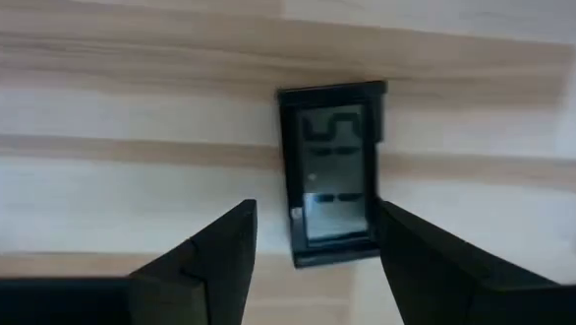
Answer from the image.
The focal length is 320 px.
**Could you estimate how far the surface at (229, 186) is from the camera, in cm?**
11.9 centimeters

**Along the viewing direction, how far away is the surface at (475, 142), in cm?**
12.5 centimeters

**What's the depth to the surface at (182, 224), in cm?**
12.1 centimeters

